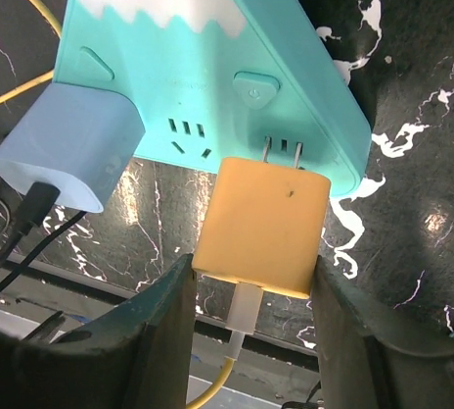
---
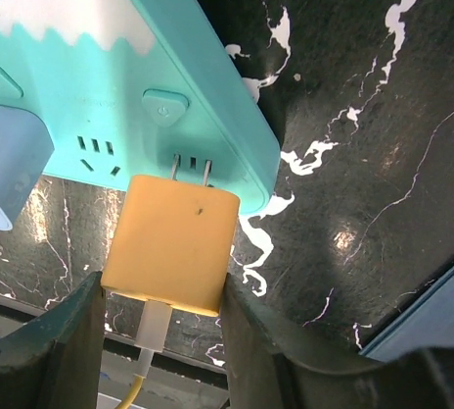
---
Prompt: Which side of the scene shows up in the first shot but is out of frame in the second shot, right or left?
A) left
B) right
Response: A

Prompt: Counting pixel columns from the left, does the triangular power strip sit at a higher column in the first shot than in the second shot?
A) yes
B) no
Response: A

